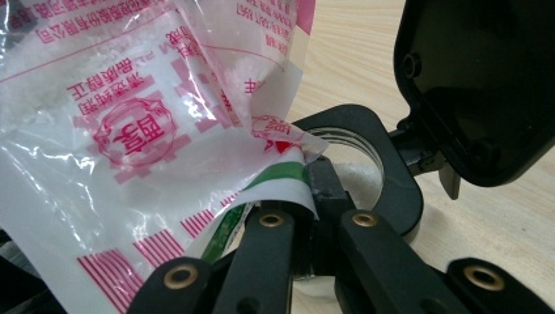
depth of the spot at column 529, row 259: 150mm.
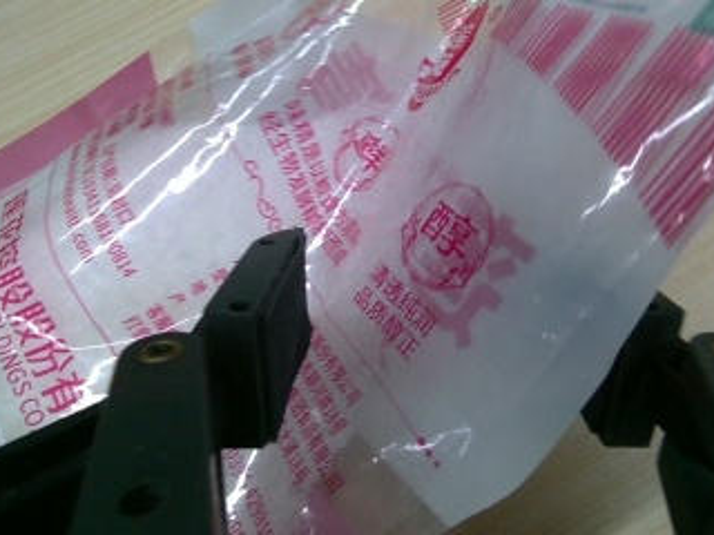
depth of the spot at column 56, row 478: 66mm.
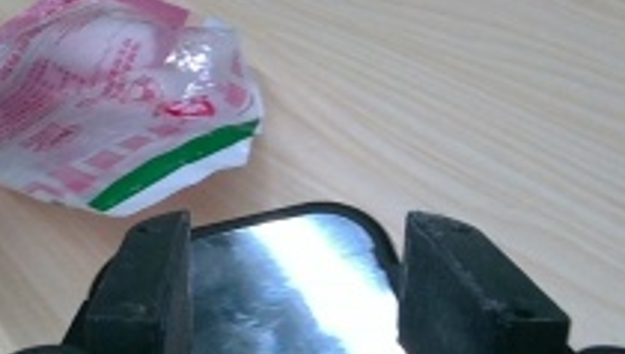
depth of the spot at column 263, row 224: 164mm.
